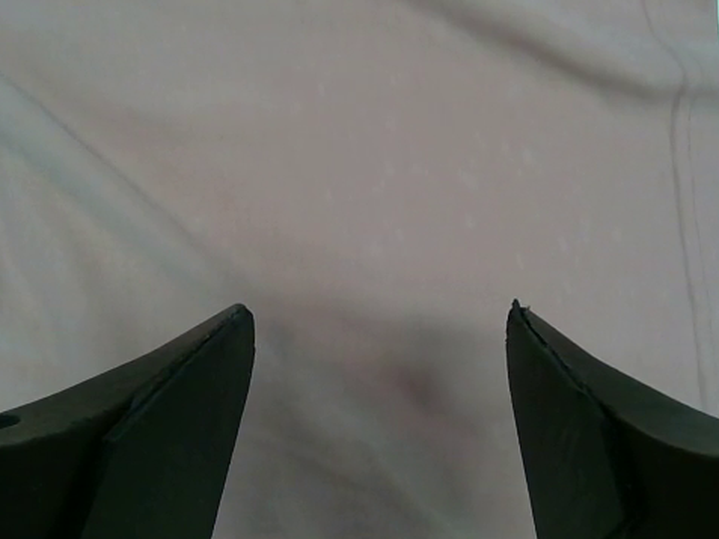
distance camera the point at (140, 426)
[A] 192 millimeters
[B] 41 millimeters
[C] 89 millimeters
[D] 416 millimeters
[C] 89 millimeters
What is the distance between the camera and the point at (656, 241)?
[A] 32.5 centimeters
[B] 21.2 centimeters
[B] 21.2 centimeters
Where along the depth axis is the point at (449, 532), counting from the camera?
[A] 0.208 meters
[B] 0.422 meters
[A] 0.208 meters
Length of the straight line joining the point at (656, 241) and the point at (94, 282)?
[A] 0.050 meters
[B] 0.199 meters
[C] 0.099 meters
[B] 0.199 meters
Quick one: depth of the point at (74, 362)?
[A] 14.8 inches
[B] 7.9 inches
[B] 7.9 inches
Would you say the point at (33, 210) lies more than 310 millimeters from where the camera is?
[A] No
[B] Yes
[A] No
